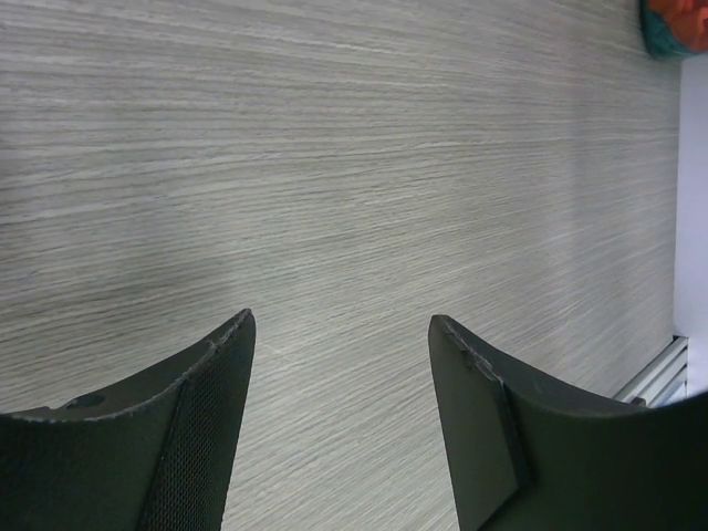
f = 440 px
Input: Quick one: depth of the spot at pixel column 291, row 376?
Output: ~21.6 cm
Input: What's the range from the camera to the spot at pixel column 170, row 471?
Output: ~7.7 cm
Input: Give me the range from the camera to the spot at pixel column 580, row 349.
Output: ~42.5 cm
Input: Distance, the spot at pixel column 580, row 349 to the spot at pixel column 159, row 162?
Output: ~41.1 cm
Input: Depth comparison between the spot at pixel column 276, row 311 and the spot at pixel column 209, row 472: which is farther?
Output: the spot at pixel column 276, row 311
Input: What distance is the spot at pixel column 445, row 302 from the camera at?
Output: ~28.8 cm
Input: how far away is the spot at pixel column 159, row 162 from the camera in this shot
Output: ~17.0 cm
